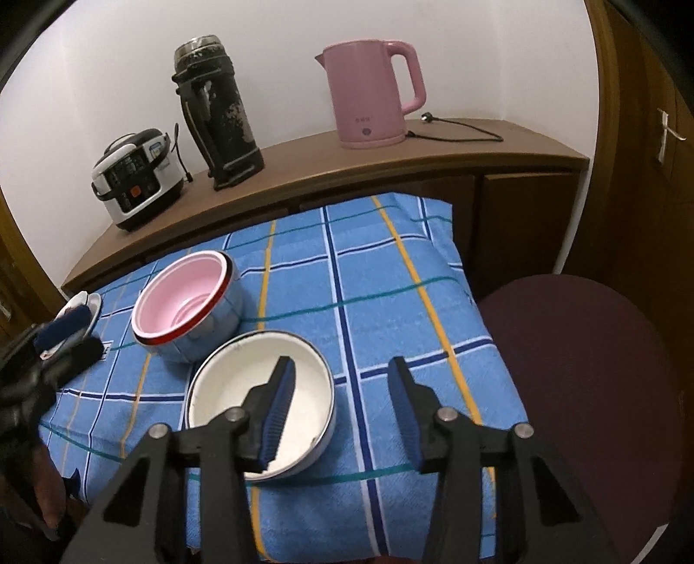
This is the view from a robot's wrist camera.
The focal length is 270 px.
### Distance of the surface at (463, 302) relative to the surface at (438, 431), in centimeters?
Approx. 17.6 centimeters

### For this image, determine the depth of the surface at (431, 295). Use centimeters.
Approx. 23.5 centimeters

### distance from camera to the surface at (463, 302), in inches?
Approx. 8.7 inches

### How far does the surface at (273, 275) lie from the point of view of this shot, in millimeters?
Approx. 303 millimeters

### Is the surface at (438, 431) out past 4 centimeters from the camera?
Yep

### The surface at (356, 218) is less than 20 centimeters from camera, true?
Nope

